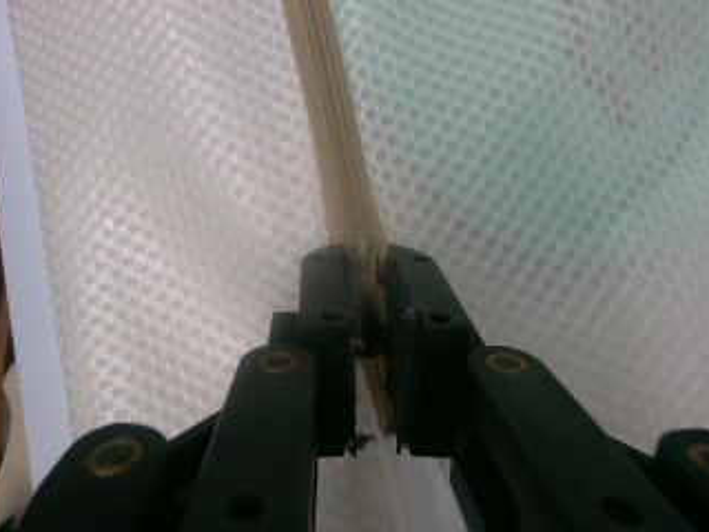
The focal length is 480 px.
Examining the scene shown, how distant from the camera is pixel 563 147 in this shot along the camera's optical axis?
0.136m

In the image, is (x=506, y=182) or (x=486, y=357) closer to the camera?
(x=486, y=357)

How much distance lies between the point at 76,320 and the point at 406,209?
0.094 meters

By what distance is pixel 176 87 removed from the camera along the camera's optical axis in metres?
0.133

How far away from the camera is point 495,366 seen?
0.231 feet

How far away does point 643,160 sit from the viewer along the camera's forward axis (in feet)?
0.448

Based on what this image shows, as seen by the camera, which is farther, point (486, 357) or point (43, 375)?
point (43, 375)

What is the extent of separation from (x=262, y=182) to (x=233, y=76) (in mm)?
32

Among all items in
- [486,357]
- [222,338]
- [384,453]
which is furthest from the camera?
[222,338]

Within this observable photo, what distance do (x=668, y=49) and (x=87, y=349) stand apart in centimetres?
17.9

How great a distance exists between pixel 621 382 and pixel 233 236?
106 mm

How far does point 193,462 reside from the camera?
2.44 inches

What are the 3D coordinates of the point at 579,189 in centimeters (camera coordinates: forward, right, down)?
(13.5, 6.0, -2.1)

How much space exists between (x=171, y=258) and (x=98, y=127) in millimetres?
45

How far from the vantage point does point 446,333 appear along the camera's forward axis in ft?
0.242

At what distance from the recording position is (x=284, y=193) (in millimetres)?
119

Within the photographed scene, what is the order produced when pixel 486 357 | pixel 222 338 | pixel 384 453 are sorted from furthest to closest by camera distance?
1. pixel 222 338
2. pixel 384 453
3. pixel 486 357

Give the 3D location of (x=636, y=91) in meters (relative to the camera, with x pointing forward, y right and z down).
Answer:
(0.138, 0.077, -0.048)

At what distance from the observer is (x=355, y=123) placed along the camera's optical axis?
12.6 centimetres

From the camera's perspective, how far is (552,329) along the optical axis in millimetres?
130

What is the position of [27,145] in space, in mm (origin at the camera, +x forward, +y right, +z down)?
(138, -100, -37)

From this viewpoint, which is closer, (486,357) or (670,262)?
(486,357)
